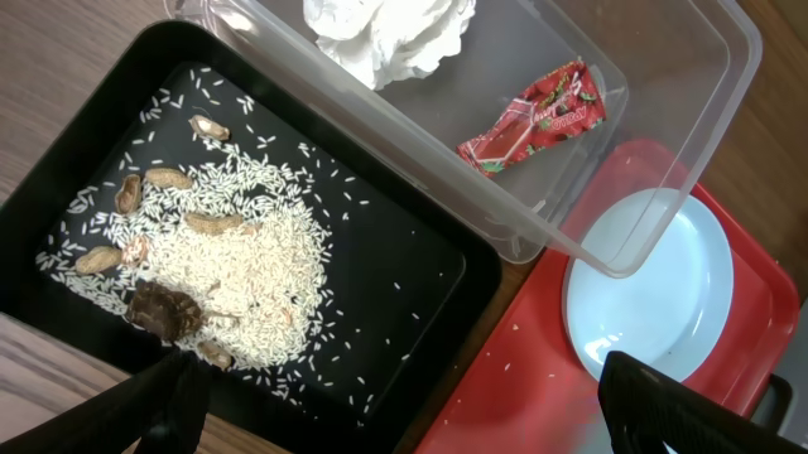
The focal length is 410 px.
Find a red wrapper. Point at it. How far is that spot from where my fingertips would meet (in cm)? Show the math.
Where the fingertips would meet: at (400, 373), depth ≈ 9.5 cm
Red wrapper: at (557, 109), depth ≈ 32.0 cm
Ahead = object depth − fingertip depth = 32.0 − 9.5 = 22.5 cm
Right of the fingertips ≈ 12.1 cm
Down from the fingertips ≈ -12.7 cm
Distance = √(ahead² + right² + down²) = √(22.5² + 12.1² + (-12.7)²) = 28.5 cm
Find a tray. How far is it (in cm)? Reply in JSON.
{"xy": [405, 247], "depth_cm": 31.2}
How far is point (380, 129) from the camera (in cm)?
27.1
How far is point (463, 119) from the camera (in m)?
0.317
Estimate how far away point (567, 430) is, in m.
0.367
